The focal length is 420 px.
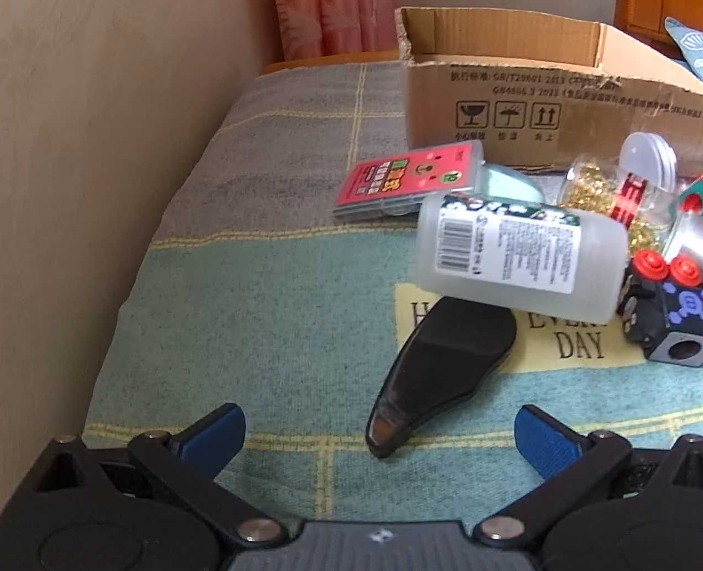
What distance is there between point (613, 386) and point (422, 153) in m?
0.170

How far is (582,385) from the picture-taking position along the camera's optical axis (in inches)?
6.00

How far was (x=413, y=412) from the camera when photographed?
0.475 feet

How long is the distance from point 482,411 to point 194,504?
0.122 meters

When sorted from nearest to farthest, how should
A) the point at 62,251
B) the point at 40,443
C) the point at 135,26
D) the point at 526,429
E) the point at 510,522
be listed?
the point at 510,522 → the point at 526,429 → the point at 40,443 → the point at 62,251 → the point at 135,26

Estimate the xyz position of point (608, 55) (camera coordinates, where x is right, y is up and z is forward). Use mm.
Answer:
(291, 276, 359)

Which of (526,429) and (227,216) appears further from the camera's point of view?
(227,216)

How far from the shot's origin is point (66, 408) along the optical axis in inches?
7.31

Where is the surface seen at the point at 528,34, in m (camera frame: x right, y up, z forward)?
(0.196, 0.291, 0.379)

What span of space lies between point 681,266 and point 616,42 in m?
0.348

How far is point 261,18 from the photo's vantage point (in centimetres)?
53.8

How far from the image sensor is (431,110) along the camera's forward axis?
0.750 ft

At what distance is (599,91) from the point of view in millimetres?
203

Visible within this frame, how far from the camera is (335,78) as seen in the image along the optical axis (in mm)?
397

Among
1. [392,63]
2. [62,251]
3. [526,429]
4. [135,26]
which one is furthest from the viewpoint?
[392,63]

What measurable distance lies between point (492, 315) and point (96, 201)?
0.799 feet

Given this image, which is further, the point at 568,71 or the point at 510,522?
the point at 568,71

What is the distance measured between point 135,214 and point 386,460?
24.6 centimetres

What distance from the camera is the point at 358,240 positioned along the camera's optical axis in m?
0.231

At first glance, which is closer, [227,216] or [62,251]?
[62,251]

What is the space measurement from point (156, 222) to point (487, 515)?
0.300m

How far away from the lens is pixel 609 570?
0.040 metres

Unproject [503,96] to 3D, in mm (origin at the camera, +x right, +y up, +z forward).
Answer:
(88, 114, 217)
